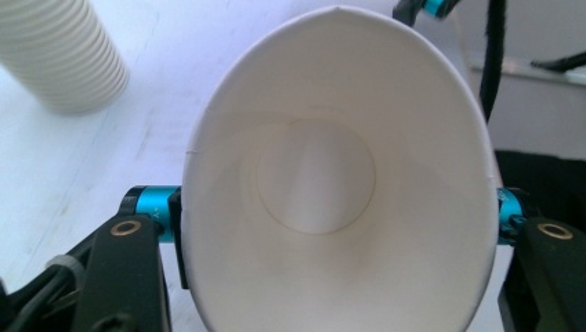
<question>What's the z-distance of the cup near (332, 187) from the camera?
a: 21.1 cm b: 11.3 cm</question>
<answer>b</answer>
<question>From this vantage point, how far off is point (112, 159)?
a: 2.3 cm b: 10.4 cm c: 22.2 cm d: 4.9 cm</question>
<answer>c</answer>
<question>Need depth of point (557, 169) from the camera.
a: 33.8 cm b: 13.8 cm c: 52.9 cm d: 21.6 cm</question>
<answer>a</answer>
